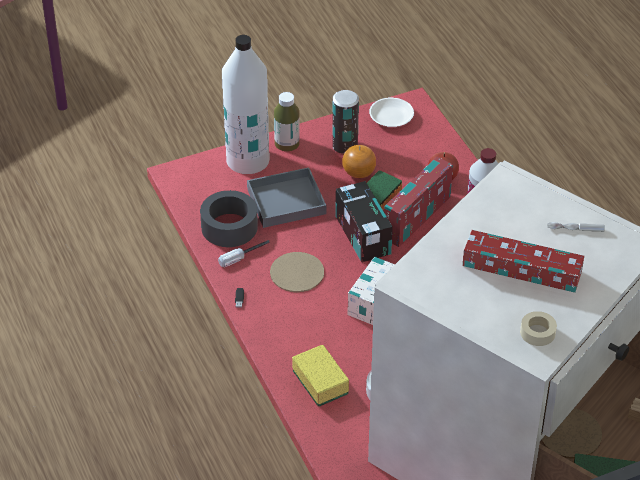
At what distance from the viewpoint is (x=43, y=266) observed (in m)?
4.106

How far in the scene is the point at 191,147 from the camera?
14.498ft

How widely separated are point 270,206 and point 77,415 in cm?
81.6

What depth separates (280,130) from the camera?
3365 millimetres

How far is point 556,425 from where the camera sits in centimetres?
250.8

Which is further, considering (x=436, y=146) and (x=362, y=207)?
(x=436, y=146)

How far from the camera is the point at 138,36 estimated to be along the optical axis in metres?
4.756

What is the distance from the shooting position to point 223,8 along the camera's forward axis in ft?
15.913

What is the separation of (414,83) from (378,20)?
0.987ft

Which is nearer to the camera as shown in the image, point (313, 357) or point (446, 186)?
point (313, 357)

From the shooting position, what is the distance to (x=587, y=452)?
8.707ft

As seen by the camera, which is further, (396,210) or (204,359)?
(204,359)

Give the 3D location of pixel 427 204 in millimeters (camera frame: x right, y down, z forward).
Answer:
(210, -69, 3226)

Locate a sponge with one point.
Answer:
(320, 375)

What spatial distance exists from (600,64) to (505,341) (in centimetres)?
236.5

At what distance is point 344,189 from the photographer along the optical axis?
3.210m

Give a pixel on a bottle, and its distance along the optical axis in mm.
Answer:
(286, 123), 3348 mm

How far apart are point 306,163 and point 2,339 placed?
99.9 centimetres

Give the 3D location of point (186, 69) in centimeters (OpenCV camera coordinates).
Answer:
(-37.6, -48.0, 465.1)
